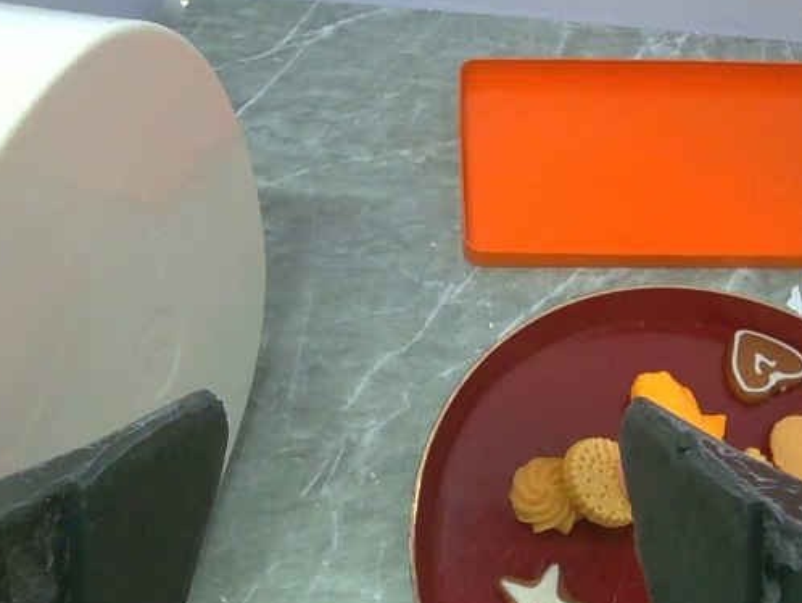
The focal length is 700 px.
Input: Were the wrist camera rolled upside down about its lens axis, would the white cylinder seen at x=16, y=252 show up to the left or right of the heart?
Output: Right
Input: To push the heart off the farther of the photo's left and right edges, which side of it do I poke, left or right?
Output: Right
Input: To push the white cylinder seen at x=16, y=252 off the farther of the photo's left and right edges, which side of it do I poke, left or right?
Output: Left
